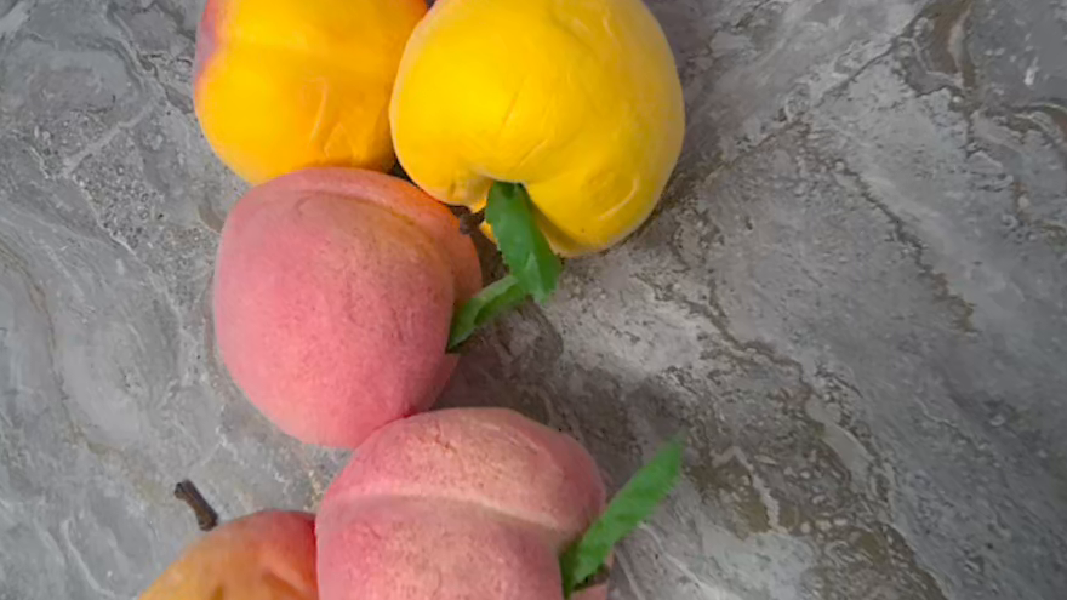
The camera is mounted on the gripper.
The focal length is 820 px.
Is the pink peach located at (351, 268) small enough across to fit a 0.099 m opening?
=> yes
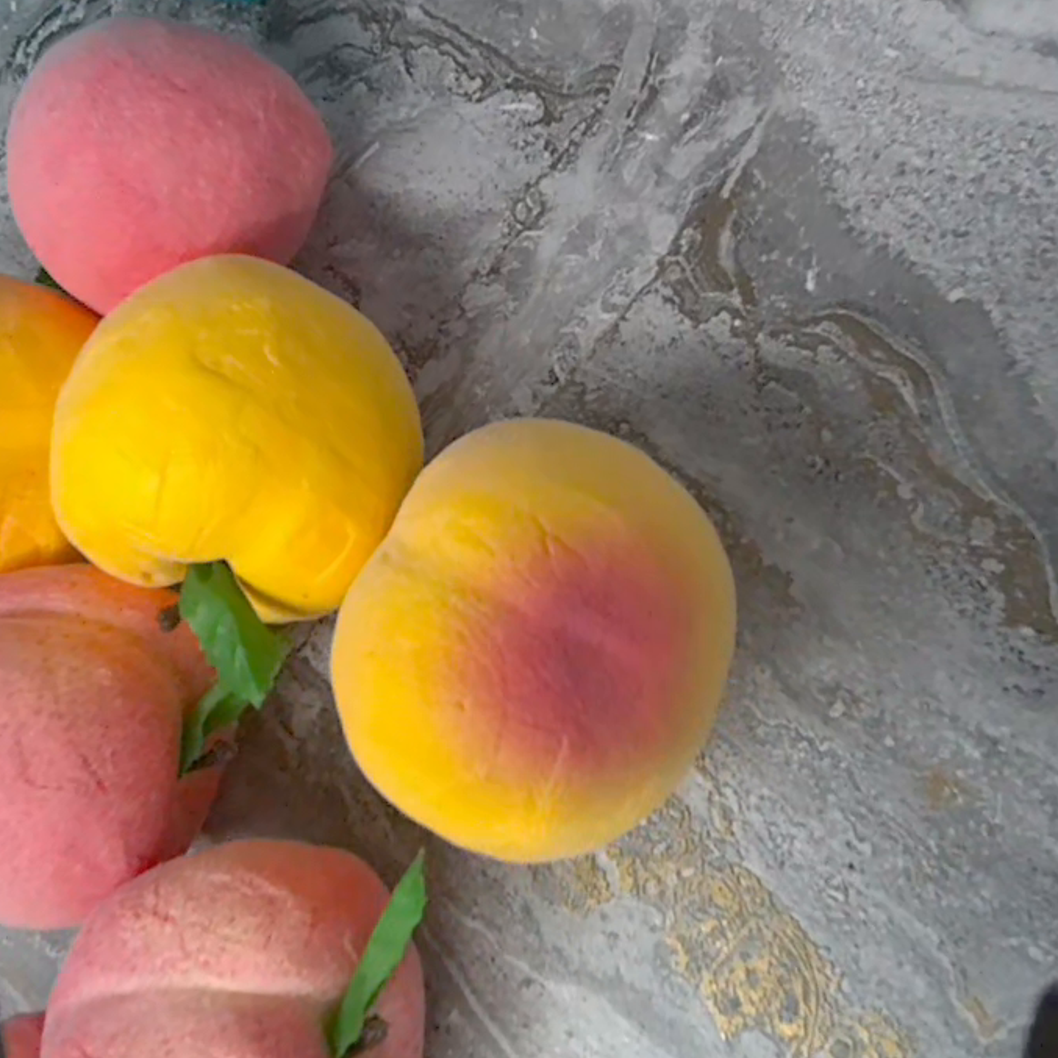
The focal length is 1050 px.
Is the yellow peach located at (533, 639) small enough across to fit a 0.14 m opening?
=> yes
